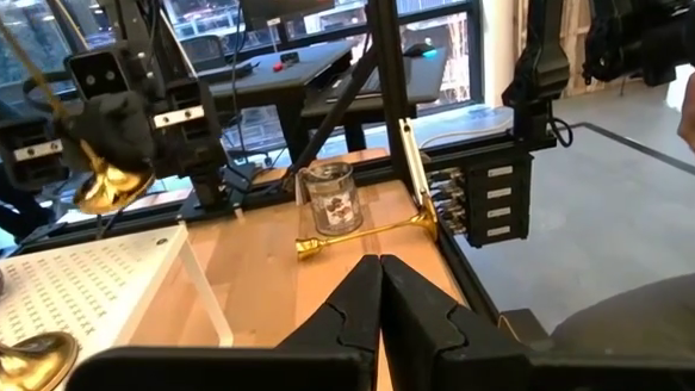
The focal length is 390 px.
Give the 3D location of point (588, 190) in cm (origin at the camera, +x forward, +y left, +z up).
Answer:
(207.7, -129.1, 2.8)

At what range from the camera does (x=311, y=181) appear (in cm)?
57.0

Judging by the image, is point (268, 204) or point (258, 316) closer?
point (258, 316)

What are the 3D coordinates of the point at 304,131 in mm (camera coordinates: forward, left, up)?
(1078, 120, 177)

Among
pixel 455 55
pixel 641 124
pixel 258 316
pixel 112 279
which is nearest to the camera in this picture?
pixel 112 279

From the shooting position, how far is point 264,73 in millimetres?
1154

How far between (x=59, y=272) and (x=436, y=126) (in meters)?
3.227

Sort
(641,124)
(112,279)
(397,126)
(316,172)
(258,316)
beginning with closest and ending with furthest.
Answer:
(112,279) → (258,316) → (316,172) → (397,126) → (641,124)

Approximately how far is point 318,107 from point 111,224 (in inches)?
21.86

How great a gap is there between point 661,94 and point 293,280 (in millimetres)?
3720

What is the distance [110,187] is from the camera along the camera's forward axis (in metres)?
0.310

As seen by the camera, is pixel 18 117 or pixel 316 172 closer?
pixel 18 117

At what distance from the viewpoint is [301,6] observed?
3.863 ft

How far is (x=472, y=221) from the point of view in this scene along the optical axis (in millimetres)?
760

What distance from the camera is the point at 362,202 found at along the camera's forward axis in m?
0.675

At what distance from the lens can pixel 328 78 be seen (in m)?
1.180

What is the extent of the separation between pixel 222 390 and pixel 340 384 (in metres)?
0.011

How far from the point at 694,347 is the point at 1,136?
84.7cm

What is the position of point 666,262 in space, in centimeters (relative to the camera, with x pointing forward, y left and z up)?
(152.6, -126.4, -26.7)

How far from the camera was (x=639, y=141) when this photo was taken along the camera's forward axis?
245.4 centimetres

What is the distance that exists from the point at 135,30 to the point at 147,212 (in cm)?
38.9

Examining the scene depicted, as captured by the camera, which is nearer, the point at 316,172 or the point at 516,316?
the point at 516,316

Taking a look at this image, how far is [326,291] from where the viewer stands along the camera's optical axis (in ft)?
1.591
